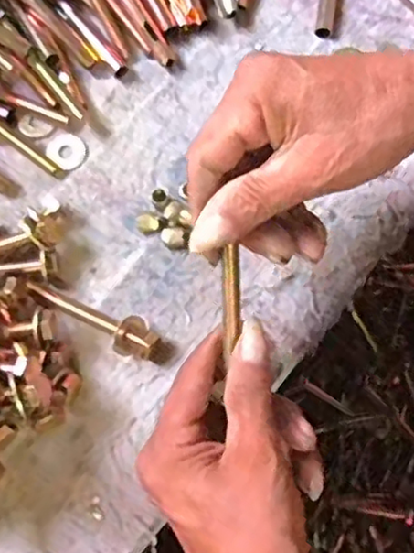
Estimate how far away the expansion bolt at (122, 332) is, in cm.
37.5
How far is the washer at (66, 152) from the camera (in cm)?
41.1
